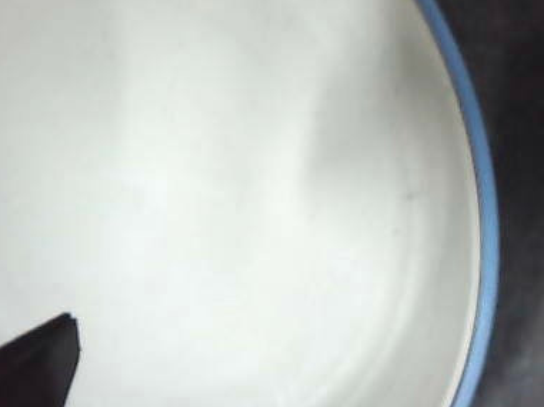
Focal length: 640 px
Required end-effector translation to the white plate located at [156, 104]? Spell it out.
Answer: Left forty-seven millimetres, up twenty-five millimetres, forward seventy-seven millimetres
